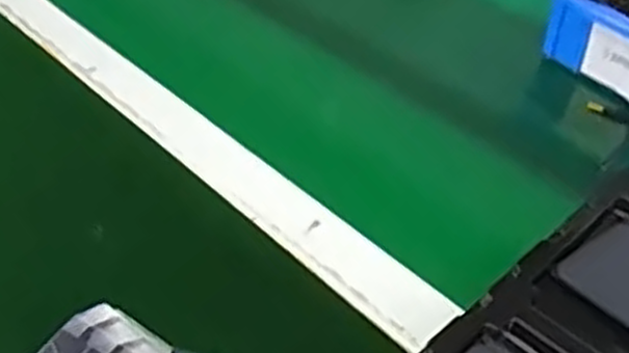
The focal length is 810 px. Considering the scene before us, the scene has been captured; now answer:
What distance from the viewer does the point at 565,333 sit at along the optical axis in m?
0.436

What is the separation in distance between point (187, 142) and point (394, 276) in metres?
0.171

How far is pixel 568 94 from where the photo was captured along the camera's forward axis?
66.8 centimetres

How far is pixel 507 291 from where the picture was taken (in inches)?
17.70

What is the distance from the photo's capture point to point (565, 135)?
69.0 centimetres

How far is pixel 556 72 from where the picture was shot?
66.4 cm

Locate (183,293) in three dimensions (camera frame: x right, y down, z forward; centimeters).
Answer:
(-8.2, 7.2, 49.8)

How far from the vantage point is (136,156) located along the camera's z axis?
0.563 metres

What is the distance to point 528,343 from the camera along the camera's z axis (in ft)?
1.414

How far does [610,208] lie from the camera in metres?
0.501

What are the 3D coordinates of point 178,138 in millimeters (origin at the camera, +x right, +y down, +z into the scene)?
(-98, -27, 568)

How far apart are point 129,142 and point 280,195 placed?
12.1 cm

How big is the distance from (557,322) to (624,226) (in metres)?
0.089

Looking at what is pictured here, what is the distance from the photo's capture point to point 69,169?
0.571 meters

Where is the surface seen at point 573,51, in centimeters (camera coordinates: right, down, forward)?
(18.9, -9.4, 63.9)
